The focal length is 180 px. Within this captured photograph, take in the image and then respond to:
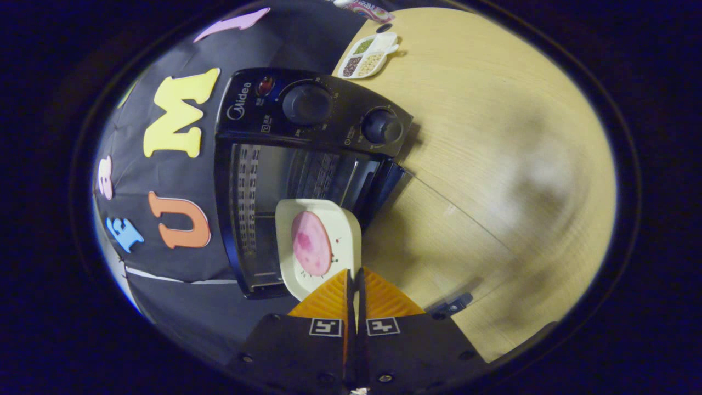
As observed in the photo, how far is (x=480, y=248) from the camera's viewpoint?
13.5cm

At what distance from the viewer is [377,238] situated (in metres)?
0.257

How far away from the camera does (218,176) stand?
10.5 centimetres

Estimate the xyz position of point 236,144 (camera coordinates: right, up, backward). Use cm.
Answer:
(-8.2, 4.6, -9.8)

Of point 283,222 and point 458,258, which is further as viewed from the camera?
point 283,222

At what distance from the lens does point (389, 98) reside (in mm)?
220

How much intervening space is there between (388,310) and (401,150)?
205 mm

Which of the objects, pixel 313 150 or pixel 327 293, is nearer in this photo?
pixel 327 293

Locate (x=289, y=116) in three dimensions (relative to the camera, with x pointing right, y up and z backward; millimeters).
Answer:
(-41, 64, -98)

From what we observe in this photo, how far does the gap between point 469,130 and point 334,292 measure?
0.684ft

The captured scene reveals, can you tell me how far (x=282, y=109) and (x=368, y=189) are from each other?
0.456 feet

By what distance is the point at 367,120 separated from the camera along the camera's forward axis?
13.6 centimetres

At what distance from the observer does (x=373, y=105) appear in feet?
0.429

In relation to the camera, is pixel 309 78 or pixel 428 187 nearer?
pixel 309 78

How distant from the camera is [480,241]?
13.6 cm

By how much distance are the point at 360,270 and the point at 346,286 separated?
0.026m

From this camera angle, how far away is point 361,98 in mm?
121

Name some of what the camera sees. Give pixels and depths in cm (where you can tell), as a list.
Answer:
- divided dish (367,48)
- white plate (335,231): 15.8 cm
